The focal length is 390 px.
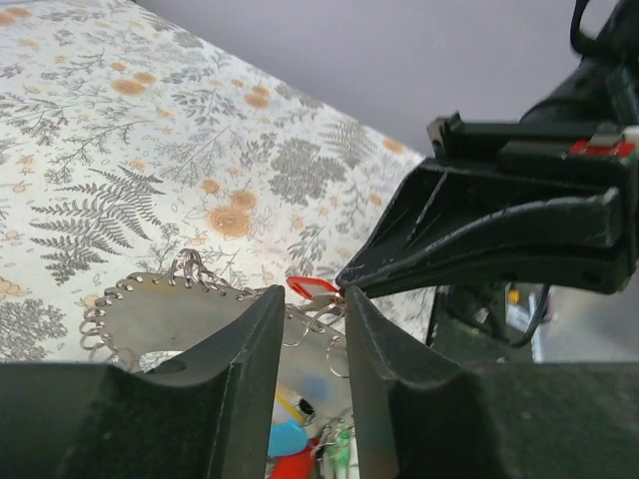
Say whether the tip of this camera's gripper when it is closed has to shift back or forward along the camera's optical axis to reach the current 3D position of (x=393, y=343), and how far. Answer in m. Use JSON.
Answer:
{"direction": "back", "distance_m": 0.060}

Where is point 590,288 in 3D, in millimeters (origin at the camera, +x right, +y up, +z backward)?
(114, -19, -163)

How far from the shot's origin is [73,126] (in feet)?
1.385

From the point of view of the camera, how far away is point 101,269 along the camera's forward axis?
0.317 m

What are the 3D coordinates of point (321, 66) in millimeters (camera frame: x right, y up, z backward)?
(0, 326, -707)

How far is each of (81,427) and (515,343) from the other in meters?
0.457

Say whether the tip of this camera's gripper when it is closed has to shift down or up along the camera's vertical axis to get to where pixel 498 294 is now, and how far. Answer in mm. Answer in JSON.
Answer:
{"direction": "down", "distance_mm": 42}

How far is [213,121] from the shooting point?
1.722ft

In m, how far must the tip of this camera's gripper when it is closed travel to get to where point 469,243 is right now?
0.075

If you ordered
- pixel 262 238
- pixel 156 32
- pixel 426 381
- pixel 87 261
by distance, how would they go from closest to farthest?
pixel 426 381 → pixel 87 261 → pixel 262 238 → pixel 156 32

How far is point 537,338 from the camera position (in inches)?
17.54

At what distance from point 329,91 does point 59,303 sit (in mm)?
592

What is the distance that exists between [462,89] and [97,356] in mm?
650

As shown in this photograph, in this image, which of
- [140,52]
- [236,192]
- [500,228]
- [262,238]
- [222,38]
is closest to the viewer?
[500,228]

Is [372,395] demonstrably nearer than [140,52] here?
Yes

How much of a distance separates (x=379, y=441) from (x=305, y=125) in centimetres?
58.1

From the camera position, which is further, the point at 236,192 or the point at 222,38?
the point at 222,38

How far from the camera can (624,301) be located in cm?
56.5

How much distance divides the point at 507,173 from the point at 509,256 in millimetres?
37

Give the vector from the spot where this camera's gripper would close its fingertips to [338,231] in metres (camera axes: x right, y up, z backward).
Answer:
(0.024, 0.035, -0.309)

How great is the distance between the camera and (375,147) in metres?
0.639

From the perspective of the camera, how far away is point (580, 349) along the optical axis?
17.97 inches

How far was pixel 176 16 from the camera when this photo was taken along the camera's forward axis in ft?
2.437

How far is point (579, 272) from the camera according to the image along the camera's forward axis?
0.525 feet

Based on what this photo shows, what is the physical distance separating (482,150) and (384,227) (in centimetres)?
6.3

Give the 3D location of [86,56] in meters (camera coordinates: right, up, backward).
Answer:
(-0.323, 0.258, -0.526)

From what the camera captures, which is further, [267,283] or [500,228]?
[267,283]
